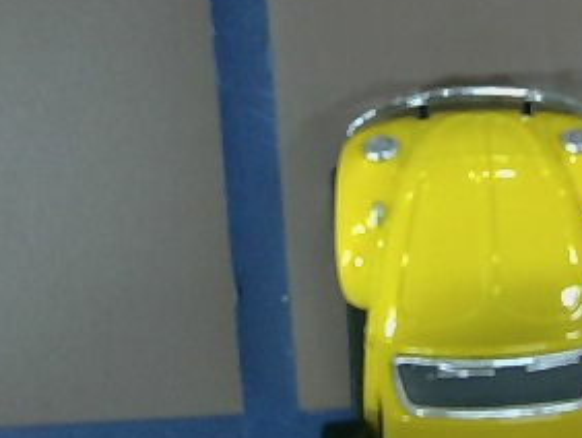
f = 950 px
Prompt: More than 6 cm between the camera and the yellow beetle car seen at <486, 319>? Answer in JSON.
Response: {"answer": true}

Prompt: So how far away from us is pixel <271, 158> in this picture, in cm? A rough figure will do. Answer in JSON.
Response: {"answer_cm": 17}

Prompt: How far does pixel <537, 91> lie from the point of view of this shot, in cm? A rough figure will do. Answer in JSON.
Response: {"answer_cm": 16}

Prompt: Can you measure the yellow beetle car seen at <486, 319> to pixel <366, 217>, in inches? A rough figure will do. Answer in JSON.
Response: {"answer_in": 1}

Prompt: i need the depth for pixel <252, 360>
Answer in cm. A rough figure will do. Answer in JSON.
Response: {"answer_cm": 18}

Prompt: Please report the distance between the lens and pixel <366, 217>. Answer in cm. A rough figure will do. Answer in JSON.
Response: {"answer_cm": 15}

